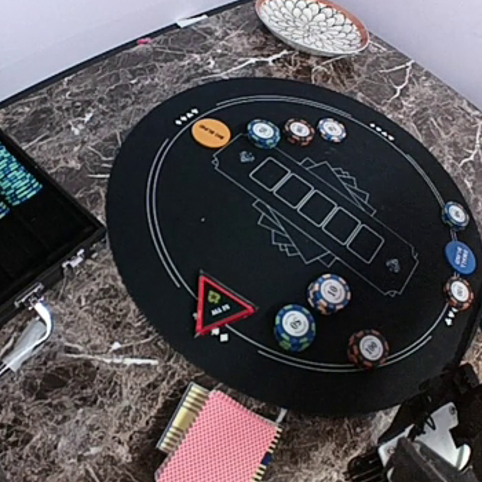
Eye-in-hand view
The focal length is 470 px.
Question: If the camera swivels sideways, in which direction, right or left, is the marble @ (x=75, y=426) lost before it is ever centred?
Answer: right

Question: To tow the red triangle over to the marble, which way should the robot drag it, right or left?
Answer: left

Question: If the photo is revealed on screen with an upward wipe, which of the marble or the red triangle shows up first?
Answer: the marble

